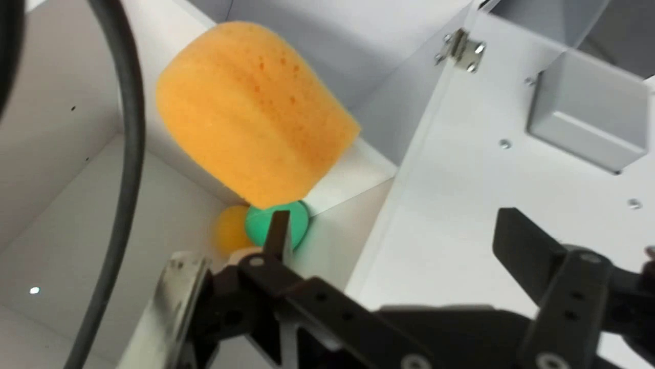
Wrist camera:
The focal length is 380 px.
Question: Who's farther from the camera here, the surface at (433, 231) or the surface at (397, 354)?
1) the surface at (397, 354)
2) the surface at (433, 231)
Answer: 2)

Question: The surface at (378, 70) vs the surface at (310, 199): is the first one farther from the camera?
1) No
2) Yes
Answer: 2)

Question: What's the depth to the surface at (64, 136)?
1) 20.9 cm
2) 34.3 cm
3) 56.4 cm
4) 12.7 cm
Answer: 2)

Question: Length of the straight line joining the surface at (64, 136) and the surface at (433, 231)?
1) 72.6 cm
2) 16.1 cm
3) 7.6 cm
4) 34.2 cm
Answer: 4)

